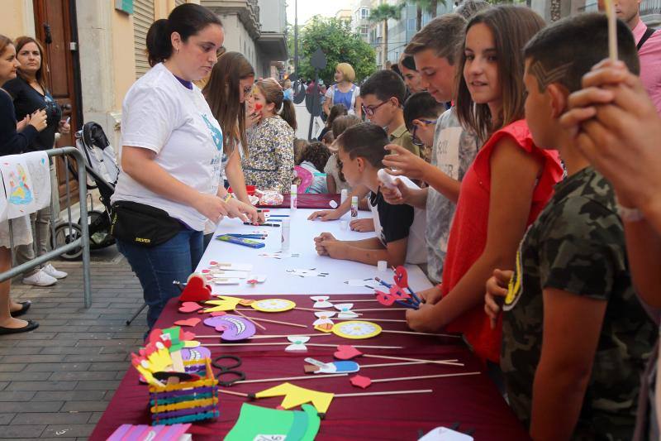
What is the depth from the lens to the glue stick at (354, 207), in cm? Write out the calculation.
Edges: (354, 195), (354, 219)
Real size across the view ≈ 15.0 cm
Apparent size = 219 - 195 = 24 px
Focal length ≈ 610 px
Distance = focal length × real size / apparent size = 610 × 15.0 / 24 = 381.2 cm
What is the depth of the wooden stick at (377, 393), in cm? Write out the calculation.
Edges: (333, 395), (433, 390)
Real size across the view ≈ 25.4 cm
Apparent size = √((433 - 333)² + (395 - 390)²) = 100 px
Distance = focal length × real size / apparent size = 610 × 25.4 / 100 = 154.9 cm
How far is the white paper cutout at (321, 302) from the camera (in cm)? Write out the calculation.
Edges: (313, 304), (333, 304)
Real size across the view ≈ 7.4 cm
Apparent size = 333 - 313 = 20 px
Distance = focal length × real size / apparent size = 610 × 7.4 / 20 = 225.7 cm
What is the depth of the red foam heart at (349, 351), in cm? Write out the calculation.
Edges: (333, 353), (362, 353)
Real size across the view ≈ 8.3 cm
Apparent size = 362 - 333 = 29 px
Distance = focal length × real size / apparent size = 610 × 8.3 / 29 = 174.6 cm
